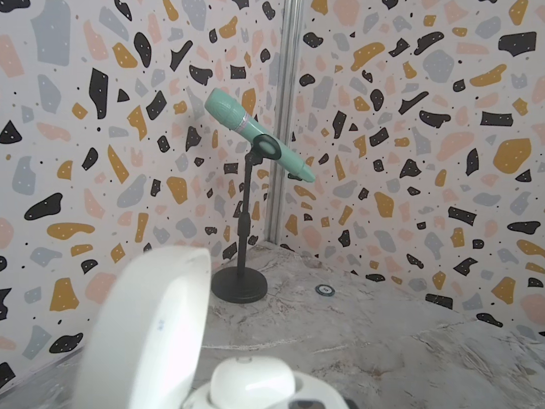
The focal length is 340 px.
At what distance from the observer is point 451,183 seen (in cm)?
72.8

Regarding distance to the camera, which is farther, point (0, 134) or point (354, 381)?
point (354, 381)

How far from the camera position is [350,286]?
0.737m

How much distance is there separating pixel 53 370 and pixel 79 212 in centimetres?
20.9

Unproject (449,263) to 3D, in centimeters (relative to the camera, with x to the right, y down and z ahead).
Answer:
(39.5, 12.6, 75.5)

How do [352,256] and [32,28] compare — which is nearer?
[32,28]

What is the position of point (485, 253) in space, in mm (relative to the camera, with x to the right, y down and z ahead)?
(447, 100, 718)

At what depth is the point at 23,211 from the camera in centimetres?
41.1

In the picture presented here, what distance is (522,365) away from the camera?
0.556 metres

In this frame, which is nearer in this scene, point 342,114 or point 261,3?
point 261,3

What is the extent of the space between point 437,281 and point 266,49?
62.3 centimetres

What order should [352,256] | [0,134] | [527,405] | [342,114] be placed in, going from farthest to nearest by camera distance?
[352,256] > [342,114] > [527,405] > [0,134]

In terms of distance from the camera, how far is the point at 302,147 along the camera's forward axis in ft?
2.905

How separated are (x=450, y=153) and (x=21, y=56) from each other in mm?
736

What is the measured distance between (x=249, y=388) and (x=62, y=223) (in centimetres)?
47.3

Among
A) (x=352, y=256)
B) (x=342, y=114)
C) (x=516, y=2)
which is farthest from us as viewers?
(x=352, y=256)

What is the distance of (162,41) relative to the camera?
1.753 feet

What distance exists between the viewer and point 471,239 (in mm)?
725

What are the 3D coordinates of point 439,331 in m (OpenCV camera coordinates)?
(0.310, 0.223, 0.621)

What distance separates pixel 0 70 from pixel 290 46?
594mm

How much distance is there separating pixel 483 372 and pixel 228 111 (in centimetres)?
56.7

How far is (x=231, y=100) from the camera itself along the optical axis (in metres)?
0.559

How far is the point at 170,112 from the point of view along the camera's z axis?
22.68 inches
